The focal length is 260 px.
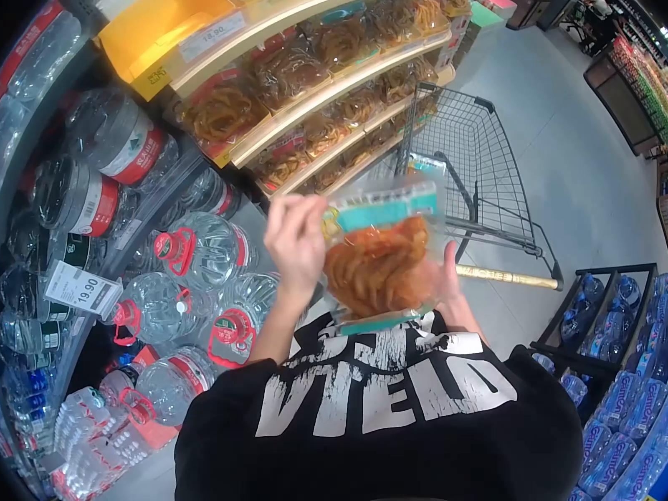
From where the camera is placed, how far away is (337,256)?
329mm

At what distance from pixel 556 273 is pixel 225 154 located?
3.060ft

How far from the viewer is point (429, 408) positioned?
0.198 meters

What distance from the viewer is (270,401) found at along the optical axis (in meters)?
0.248

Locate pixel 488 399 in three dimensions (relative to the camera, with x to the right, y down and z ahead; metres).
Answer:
(0.152, 0.147, 0.190)

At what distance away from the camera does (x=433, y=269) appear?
15.65 inches

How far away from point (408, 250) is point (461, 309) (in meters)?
0.166

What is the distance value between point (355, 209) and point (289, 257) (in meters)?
0.092

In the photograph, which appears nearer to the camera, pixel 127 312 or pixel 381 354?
pixel 381 354

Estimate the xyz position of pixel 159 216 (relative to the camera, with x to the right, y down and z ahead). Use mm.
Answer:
(-440, -90, 540)

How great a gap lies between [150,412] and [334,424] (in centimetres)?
68.9

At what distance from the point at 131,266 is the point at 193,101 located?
2.358 feet

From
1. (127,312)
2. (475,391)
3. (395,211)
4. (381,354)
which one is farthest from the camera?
(127,312)

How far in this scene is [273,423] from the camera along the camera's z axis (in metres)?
0.209

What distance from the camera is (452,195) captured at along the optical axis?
1.064 metres

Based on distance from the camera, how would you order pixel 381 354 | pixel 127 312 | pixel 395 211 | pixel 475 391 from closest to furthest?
pixel 475 391
pixel 395 211
pixel 381 354
pixel 127 312

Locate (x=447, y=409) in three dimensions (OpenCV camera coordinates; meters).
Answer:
(0.104, 0.148, 0.189)

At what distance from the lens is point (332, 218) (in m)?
0.306

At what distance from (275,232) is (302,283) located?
0.225ft

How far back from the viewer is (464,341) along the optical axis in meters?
0.315

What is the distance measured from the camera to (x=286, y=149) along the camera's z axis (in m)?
0.820

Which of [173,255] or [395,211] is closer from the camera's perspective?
[395,211]
